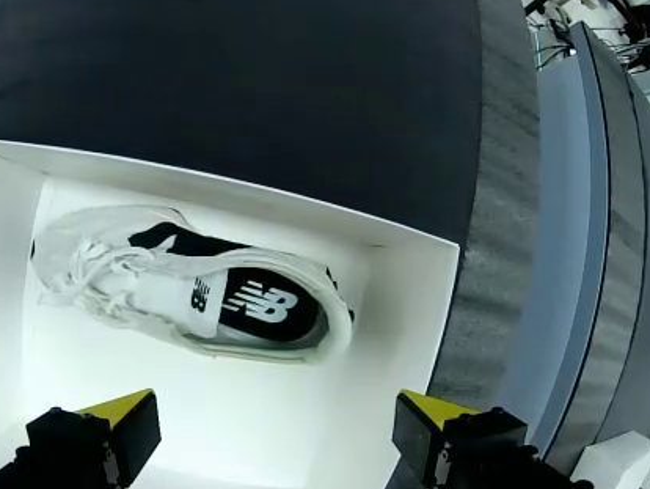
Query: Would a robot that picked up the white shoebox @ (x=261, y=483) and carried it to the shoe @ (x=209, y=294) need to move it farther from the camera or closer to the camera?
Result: closer
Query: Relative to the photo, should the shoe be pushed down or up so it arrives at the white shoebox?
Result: down
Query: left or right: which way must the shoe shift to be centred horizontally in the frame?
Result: right
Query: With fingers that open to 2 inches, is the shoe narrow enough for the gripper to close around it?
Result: No.
